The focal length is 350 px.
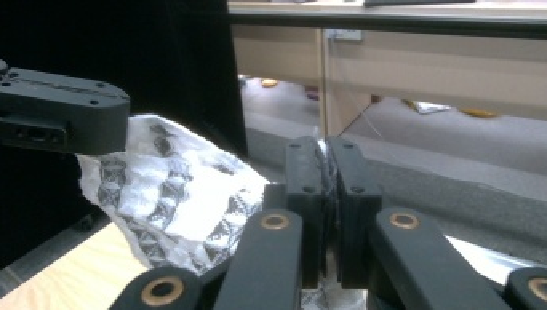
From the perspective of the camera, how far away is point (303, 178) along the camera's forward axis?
0.082m

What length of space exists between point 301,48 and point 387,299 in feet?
5.664

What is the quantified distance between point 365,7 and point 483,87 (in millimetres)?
565

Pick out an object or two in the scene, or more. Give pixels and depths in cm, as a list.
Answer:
- cloth [179,189]: 13.0 cm

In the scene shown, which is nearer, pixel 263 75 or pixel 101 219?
pixel 101 219

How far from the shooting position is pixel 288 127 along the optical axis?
6.829 ft

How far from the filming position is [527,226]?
1.250 metres

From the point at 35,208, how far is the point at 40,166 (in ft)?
0.536

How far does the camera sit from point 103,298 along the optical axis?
0.473 metres

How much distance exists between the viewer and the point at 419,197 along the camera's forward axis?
4.757ft

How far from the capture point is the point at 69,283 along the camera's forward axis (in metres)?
0.500

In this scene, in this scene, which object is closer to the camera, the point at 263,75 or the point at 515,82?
the point at 515,82

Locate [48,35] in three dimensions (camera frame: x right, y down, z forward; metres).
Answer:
(-0.736, -0.392, 1.145)

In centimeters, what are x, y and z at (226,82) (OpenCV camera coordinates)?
(-19.6, -30.7, 145.8)

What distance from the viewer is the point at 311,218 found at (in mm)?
78

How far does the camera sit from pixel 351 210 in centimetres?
7.6

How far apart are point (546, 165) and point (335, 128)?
98.2cm
